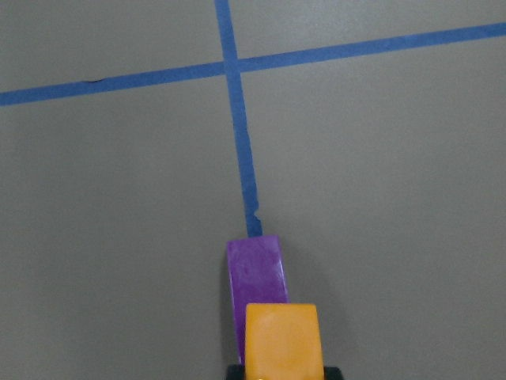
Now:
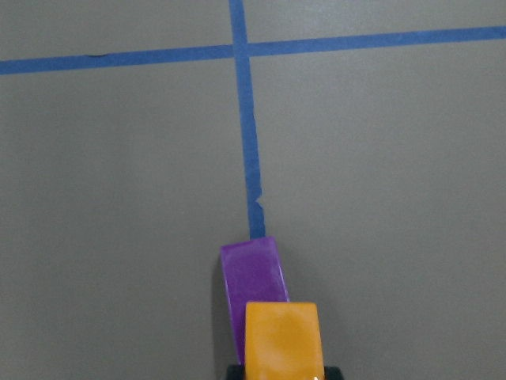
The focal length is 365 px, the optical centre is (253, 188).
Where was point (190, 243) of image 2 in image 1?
[193, 258]
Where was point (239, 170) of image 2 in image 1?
[235, 185]
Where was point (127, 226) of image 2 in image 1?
[133, 245]
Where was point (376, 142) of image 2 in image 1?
[368, 149]
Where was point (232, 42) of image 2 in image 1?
[222, 59]
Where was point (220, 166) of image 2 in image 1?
[217, 182]
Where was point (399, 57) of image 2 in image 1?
[387, 63]
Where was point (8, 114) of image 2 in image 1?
[13, 143]
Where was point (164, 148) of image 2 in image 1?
[163, 167]
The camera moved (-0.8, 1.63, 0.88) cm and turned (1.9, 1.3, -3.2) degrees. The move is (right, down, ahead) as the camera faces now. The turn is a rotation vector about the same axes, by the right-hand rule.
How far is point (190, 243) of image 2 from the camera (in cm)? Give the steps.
Match in image 1: (193, 258)
Lens distortion: small
Without the rotation = (193, 258) rotated by (-1.9, -1.3, 3.2) degrees = (180, 267)
Disparity in y = 267 − 243 = 24 px
Pixels from centre = 267 − 188 = 79 px
Depth = (focal length × move down − pixels from centre × move ahead) ÷ disparity = (365 × 1.63 − 79 × 0.88) ÷ 24 = (594.95 − 69.52) ÷ 24 = 525.43 ÷ 24 = 21.9 cm
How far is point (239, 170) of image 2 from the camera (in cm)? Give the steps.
Match in image 1: (235, 185)
Lens distortion: small
Without the rotation = (235, 185) rotated by (-1.9, -1.3, 3.2) degrees = (227, 196)
Disparity in y = 196 − 170 = 26 px
Pixels from centre = 196 − 188 = 8 px
Depth = (focal length × move down − pixels from centre × move ahead) ÷ disparity = (365 × 1.63 − 8 × 0.88) ÷ 26 = (594.95 − 7.04) ÷ 26 = 587.91 ÷ 26 = 22.6 cm
